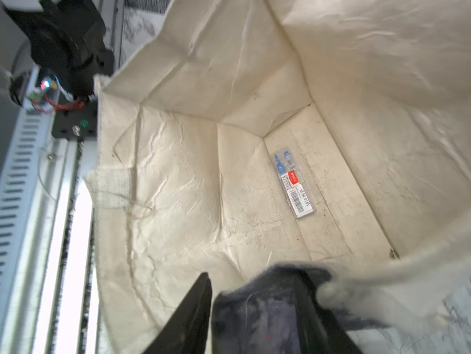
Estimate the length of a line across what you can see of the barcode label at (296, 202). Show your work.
Real span ~ 3.9 cm
Edges: (291, 190), (301, 212)
Apparent span = sqrt((301 - 291)**2 + (212 - 190)**2) = 24 px
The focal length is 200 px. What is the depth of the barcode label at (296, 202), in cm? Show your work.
Depth = focal length * real span / apparent span = 200 * 3.9 / 24 = 32.5 cm
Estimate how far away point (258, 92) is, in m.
0.268
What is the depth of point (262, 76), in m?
0.241
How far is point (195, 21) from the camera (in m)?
0.153
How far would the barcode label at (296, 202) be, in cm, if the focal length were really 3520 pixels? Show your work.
Depth = focal length * real span / apparent span = 3520 * 3.9 / 24 = 572.0 cm
